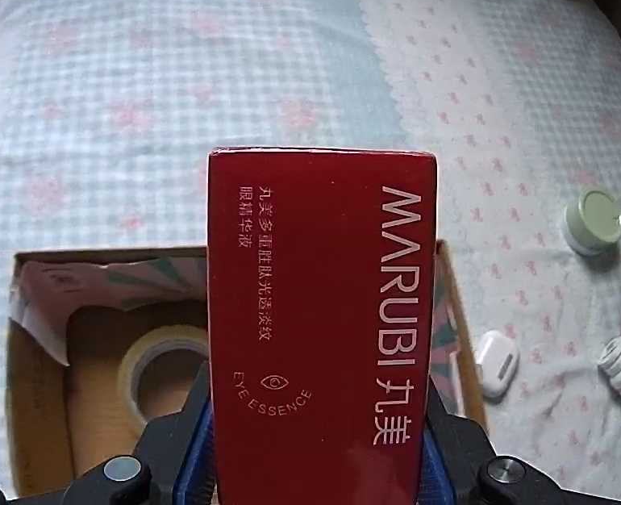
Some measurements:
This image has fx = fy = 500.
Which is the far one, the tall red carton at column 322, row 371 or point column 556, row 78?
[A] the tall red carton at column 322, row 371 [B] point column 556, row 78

B

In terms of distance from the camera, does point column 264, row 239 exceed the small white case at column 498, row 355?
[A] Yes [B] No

B

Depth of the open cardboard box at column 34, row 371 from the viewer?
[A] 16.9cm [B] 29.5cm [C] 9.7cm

B

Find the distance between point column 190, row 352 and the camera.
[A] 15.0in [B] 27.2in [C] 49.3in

A

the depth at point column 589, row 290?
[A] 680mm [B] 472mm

B

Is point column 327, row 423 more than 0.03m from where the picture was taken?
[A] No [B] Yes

B

